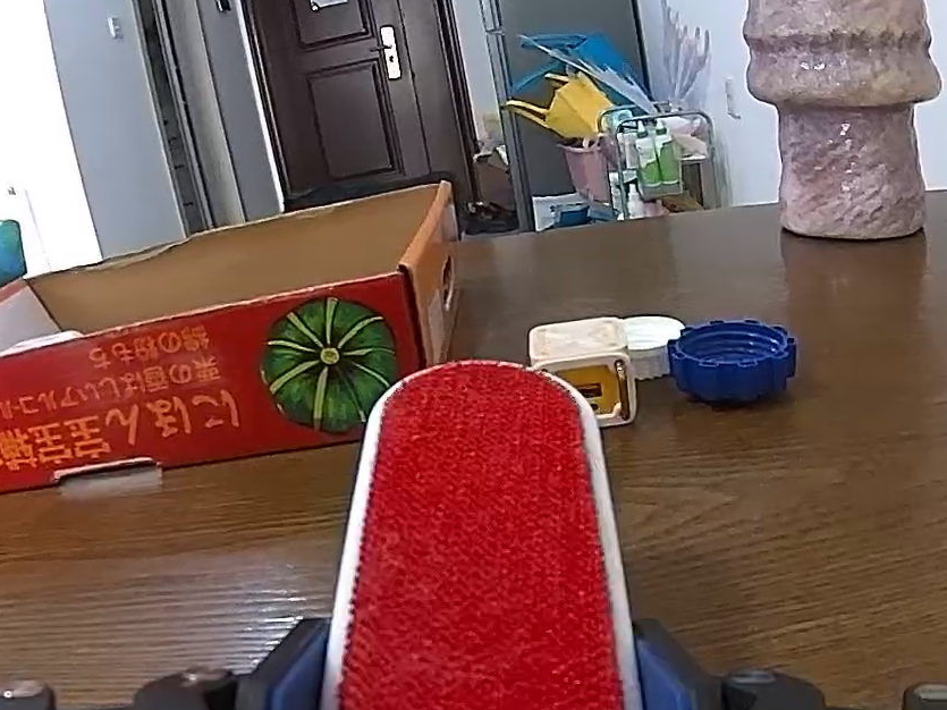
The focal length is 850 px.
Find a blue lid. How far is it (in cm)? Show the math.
Pixel: (726, 363)
Edges: (670, 362), (795, 362)
Size in the image = 795 - 670 = 125 px
Real size ~ 5.1 cm
Distance from the camera = focal length * real size / size in the image = 850 * 5.1 / 125 = 34.7 cm
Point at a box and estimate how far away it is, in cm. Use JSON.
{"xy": [253, 338], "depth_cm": 33.6}
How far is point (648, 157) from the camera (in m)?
1.851
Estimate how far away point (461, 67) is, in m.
4.392
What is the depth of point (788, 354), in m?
0.323
